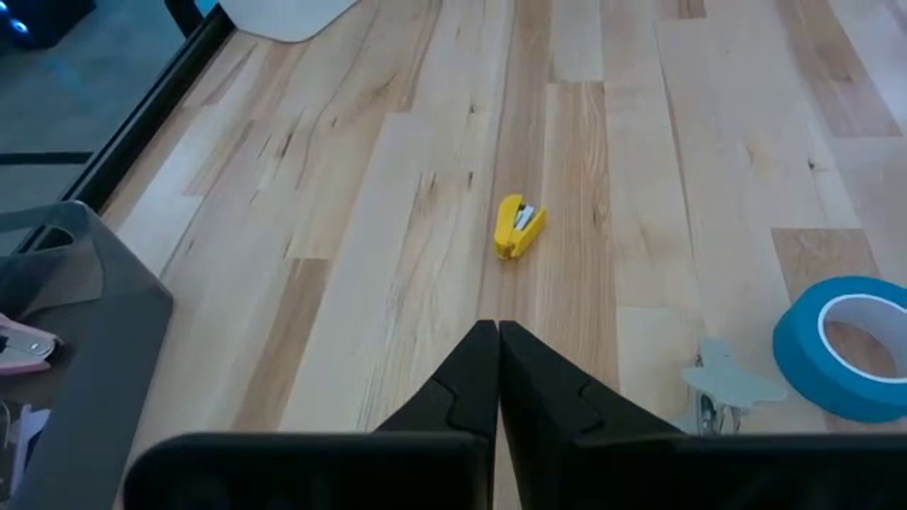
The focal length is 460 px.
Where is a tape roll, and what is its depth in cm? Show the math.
Location: (860, 302)
Edge pixels: (839, 278), (839, 415)
Size in the image = 415 − 278 = 137 px
Real size ≈ 6.3 cm
Distance = focal length × real size / size in the image = 460 × 6.3 / 137 = 21.2 cm
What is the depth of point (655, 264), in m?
0.265
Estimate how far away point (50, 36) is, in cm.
264.0
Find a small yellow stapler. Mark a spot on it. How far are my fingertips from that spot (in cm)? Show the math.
Where the fingertips would meet: at (499, 339), depth ≈ 11.0 cm
Small yellow stapler: at (520, 218), depth ≈ 28.2 cm
Forward = object depth − fingertip depth = 28.2 − 11.0 = 17.2 cm
Right of the fingertips ≈ 2.9 cm
Down from the fingertips ≈ -4.4 cm
Straight-line distance = √(forward² + right² + down²) = √(17.2² + 2.9² + (-4.4)²) = 18.0 cm
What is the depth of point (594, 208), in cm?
29.4
